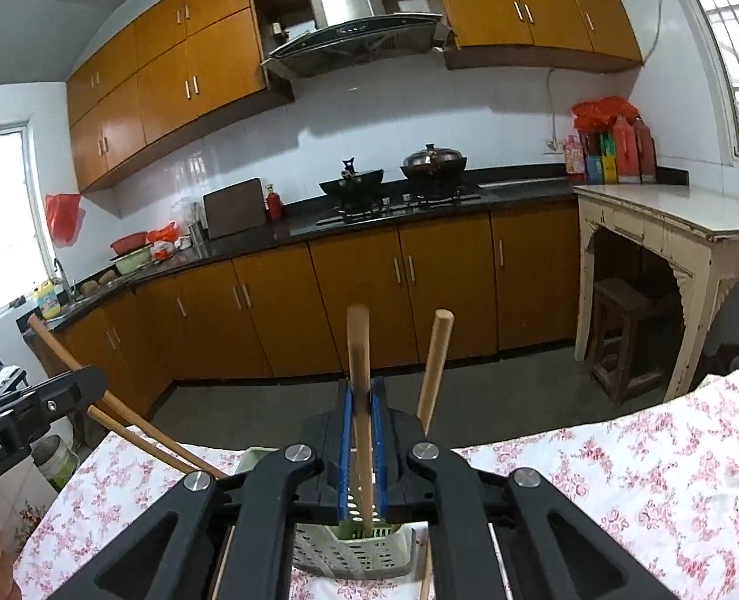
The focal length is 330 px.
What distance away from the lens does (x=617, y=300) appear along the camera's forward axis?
3.054 feet

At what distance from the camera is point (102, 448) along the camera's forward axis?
442 mm

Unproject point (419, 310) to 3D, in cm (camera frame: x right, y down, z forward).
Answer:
(21.9, 4.4, 143.7)

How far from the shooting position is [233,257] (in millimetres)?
1424

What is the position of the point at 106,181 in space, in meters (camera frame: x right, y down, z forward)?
(-1.871, -0.868, 1.672)

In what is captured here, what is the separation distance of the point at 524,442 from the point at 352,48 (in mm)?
1699

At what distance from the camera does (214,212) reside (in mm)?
1874

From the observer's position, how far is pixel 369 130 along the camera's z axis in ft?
5.456

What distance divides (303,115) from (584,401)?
2.031 metres

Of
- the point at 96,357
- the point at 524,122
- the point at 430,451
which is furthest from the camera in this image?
the point at 524,122

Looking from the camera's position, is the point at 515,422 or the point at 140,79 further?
the point at 140,79

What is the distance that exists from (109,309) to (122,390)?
457 mm

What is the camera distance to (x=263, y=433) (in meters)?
1.349

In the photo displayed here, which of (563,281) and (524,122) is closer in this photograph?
(563,281)

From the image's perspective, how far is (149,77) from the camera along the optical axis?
1.251 m

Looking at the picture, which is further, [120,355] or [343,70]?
[343,70]

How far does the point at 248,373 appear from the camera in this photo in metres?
1.698

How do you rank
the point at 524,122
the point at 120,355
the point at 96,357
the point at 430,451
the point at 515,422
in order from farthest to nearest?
the point at 524,122
the point at 120,355
the point at 96,357
the point at 515,422
the point at 430,451

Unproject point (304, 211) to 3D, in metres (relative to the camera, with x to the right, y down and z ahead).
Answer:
(-0.379, -0.522, 1.869)

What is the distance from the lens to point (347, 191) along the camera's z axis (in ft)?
4.725

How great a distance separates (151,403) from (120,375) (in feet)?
0.985

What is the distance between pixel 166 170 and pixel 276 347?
5.001ft

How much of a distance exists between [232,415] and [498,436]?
1260 millimetres
